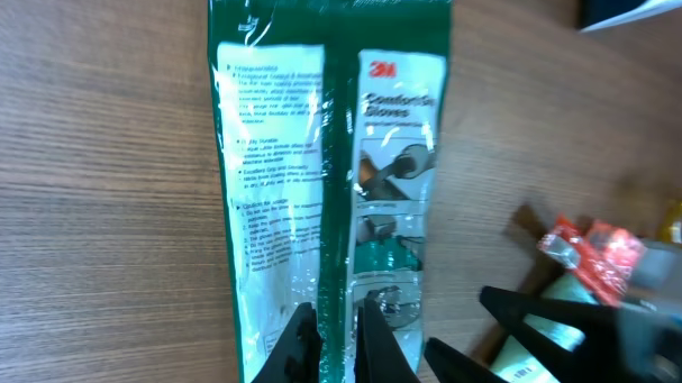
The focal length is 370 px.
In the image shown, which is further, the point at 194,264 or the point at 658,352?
the point at 194,264

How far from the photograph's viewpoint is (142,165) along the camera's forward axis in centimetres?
17.5

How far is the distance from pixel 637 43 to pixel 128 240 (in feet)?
1.290

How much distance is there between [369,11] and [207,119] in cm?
10.2

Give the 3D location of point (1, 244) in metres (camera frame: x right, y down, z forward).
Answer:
(-0.152, 0.024, 0.161)

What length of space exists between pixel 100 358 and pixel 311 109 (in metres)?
0.172

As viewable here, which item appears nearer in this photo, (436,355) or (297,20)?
(297,20)

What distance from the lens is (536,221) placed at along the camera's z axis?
0.300 m

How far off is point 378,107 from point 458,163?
0.083 metres

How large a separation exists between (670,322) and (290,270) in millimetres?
164

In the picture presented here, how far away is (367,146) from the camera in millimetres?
206

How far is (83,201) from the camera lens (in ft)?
0.556

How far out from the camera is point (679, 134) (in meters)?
0.350

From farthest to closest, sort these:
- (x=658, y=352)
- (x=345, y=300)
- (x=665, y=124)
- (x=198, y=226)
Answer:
1. (x=665, y=124)
2. (x=345, y=300)
3. (x=198, y=226)
4. (x=658, y=352)

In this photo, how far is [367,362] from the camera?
6.6 cm

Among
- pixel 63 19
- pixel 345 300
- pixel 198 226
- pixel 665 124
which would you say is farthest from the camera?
pixel 665 124

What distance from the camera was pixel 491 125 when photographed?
10.05 inches

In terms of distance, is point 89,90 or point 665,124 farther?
point 665,124

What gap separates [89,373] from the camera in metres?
0.190

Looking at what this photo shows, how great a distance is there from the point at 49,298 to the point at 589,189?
389 mm

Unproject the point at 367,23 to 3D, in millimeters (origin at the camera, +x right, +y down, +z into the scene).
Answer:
(14, -90, 195)

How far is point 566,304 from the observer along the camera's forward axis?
207 mm

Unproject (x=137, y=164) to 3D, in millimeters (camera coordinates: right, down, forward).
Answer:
(-98, -13, 174)
